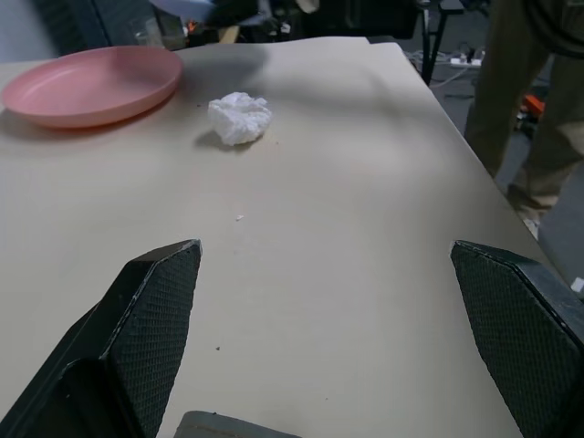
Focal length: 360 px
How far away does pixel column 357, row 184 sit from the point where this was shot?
276 millimeters.
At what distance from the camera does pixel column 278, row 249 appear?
230 millimeters.
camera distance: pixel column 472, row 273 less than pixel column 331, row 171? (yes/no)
Yes.
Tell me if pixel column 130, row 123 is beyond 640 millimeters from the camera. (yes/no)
No.
